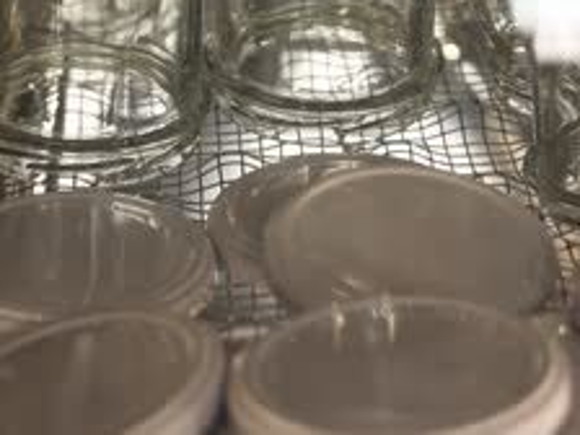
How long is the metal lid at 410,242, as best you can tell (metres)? About 0.074 m
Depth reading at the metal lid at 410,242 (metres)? About 0.749 m
